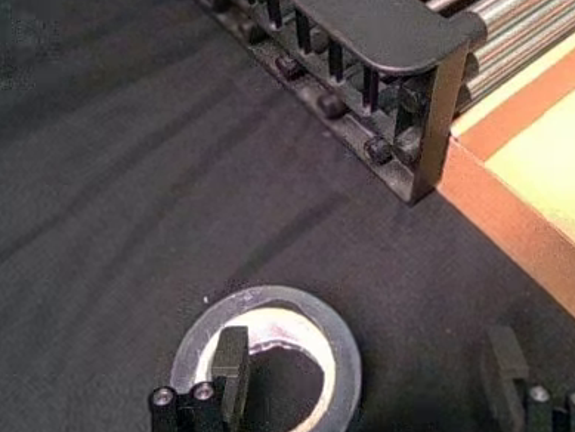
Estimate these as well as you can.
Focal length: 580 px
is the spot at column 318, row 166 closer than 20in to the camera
Yep.
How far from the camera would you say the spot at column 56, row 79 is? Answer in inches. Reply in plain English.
Estimated at 11.7in.
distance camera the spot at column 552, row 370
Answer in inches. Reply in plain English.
I'd estimate 7.8in.
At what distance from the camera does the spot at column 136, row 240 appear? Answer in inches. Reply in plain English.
9.6in.
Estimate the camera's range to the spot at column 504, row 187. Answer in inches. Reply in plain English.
Depth: 7.7in.
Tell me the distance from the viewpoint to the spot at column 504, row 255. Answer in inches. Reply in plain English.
Its depth is about 8.7in.
